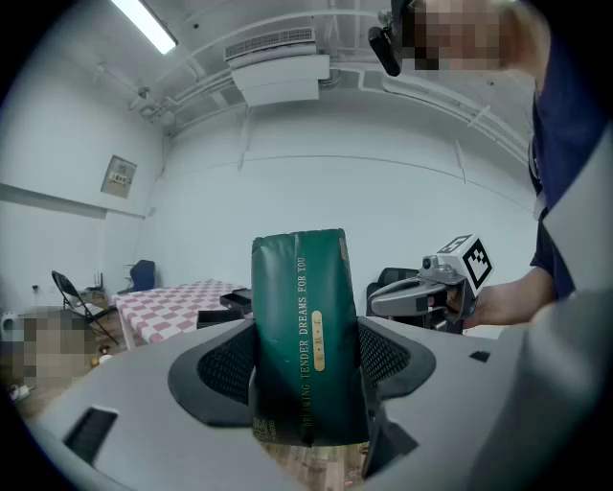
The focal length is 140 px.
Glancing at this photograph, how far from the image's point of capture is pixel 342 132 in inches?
51.88

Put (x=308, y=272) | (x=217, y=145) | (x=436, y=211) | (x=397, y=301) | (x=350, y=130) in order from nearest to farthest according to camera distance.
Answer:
1. (x=308, y=272)
2. (x=397, y=301)
3. (x=436, y=211)
4. (x=350, y=130)
5. (x=217, y=145)

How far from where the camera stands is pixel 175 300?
0.73 metres

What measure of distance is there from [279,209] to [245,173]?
63.9 cm

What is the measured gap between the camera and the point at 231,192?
147.8 cm

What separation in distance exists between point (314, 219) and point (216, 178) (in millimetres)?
1340

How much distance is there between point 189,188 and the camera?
5.298ft

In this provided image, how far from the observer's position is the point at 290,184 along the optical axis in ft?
4.49

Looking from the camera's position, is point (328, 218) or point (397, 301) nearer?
point (397, 301)

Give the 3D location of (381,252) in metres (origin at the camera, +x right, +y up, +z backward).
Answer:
(0.672, -0.058, -1.196)

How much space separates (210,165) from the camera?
5.161 ft

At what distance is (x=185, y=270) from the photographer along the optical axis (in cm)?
153.6

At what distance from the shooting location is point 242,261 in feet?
4.60

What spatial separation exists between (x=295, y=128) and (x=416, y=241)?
5.816ft

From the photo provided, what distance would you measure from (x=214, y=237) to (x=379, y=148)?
6.731ft

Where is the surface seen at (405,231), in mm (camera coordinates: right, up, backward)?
(912, 133, -1168)

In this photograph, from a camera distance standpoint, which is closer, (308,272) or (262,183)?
(308,272)
